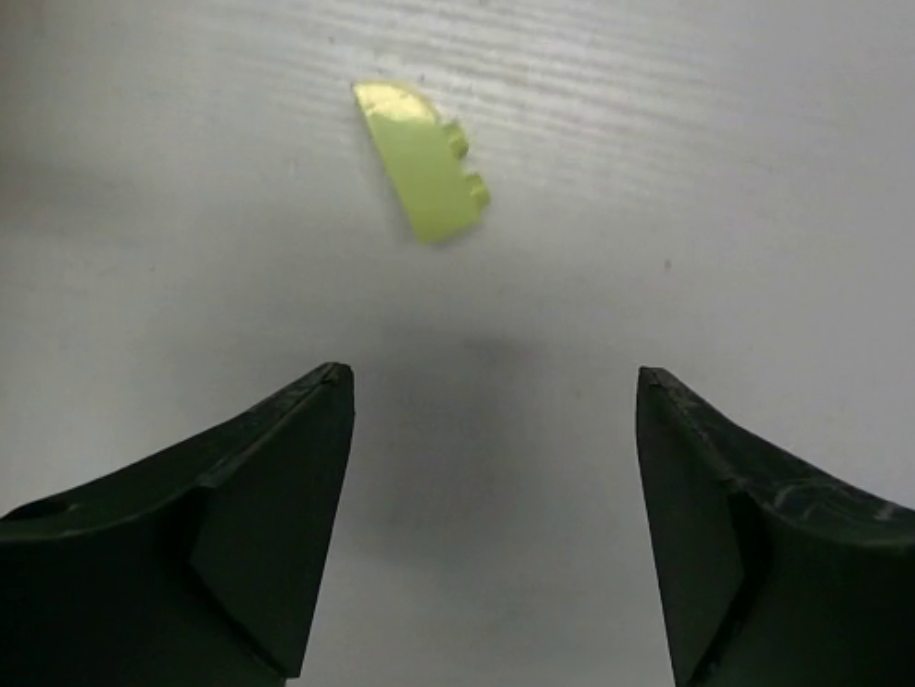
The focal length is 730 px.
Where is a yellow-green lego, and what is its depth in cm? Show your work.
Position in the image: (419, 163)
Edge pixels: (395, 84), (459, 236)
Apparent size = √((459 - 395)² + (236 - 84)²) = 165 px
Actual size ≈ 4.5 cm
Distance from the camera = focal length · actual size / apparent size = 730 · 4.5 / 165 = 19.9 cm
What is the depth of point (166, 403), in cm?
23.6
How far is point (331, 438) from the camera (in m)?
0.14
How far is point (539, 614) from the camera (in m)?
0.26
